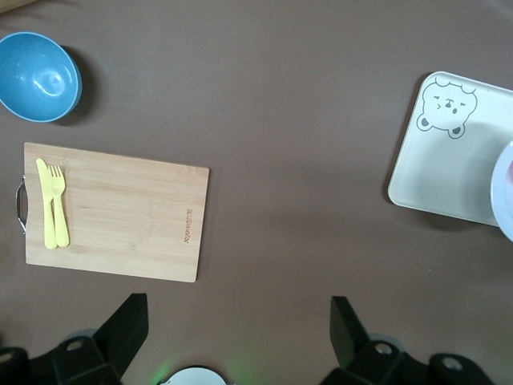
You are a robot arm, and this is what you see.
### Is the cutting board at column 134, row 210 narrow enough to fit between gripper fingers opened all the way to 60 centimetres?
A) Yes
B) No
A

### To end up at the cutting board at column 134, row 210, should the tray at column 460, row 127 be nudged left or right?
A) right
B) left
B

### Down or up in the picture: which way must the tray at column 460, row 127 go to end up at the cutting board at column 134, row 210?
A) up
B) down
B

